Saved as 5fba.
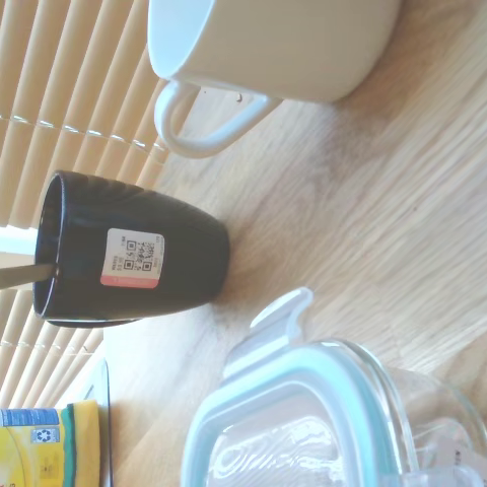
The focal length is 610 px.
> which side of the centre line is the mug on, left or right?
left
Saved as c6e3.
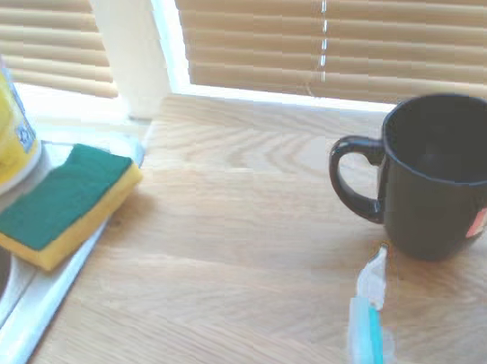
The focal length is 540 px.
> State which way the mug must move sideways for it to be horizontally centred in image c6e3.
left
